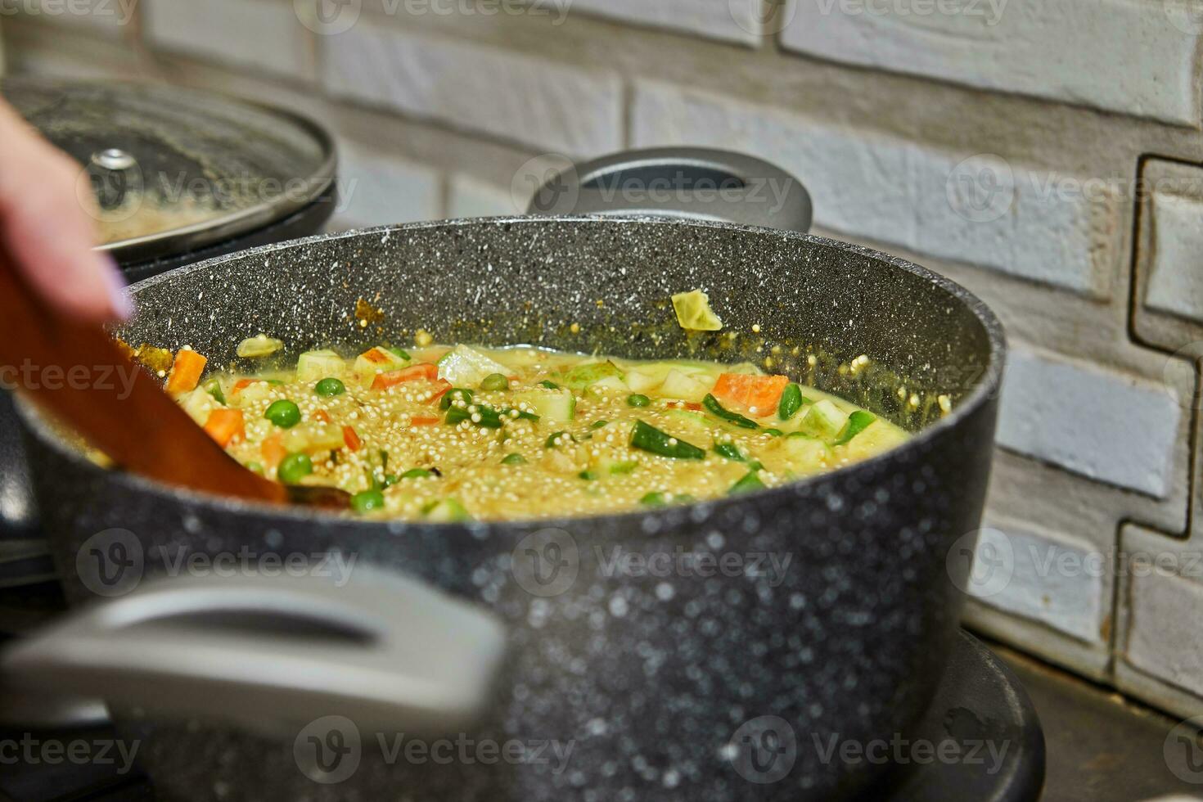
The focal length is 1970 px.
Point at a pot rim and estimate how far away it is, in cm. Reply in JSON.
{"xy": [621, 518], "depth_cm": 41.8}
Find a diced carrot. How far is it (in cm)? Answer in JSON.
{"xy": [751, 391], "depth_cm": 59.3}
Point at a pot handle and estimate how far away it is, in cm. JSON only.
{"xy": [680, 189], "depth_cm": 64.3}
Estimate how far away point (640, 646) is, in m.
0.430
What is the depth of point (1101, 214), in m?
0.681
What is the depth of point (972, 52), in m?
0.703
